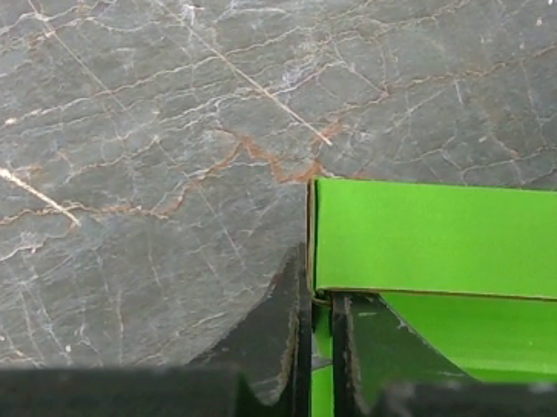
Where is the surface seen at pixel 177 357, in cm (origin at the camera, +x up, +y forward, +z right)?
(-4.6, 18.9, -3.1)

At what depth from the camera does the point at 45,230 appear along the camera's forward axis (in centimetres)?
20.9

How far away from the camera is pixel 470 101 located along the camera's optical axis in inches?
8.04

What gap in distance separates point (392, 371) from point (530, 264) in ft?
0.13

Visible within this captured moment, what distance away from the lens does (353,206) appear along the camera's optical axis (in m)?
0.11

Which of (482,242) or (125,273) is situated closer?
(482,242)

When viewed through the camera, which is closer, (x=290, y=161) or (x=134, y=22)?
(x=290, y=161)

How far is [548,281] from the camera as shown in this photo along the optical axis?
10.1 cm

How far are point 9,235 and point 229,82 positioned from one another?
9.1 cm

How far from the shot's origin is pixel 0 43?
0.779ft

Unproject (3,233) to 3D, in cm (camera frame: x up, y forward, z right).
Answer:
(-0.8, 21.1, -9.2)

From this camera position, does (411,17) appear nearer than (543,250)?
No

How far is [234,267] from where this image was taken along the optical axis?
0.643 ft

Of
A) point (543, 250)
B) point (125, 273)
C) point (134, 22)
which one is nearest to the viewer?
point (543, 250)

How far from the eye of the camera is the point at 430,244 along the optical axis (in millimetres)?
107

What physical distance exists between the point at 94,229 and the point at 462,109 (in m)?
0.13

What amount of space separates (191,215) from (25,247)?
0.184 ft

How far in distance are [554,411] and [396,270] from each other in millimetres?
74

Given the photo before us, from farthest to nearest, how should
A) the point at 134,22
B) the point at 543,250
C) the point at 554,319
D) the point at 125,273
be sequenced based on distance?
1. the point at 134,22
2. the point at 125,273
3. the point at 554,319
4. the point at 543,250

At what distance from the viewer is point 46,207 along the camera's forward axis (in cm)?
21.2

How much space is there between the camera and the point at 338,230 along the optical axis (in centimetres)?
11.0

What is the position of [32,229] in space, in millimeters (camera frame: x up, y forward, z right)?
(-7, 210, -82)

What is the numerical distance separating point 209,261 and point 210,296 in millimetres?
11
